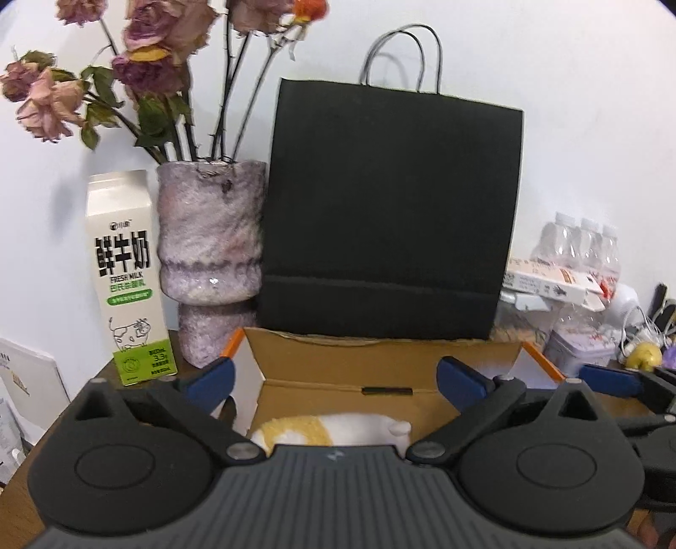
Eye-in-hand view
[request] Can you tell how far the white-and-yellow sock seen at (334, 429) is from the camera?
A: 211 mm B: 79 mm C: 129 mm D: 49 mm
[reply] A
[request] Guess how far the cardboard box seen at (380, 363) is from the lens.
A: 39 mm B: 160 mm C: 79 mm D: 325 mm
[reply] D
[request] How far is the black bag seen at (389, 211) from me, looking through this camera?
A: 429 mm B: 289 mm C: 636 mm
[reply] B
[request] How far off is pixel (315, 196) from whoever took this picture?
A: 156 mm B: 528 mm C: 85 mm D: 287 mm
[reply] D
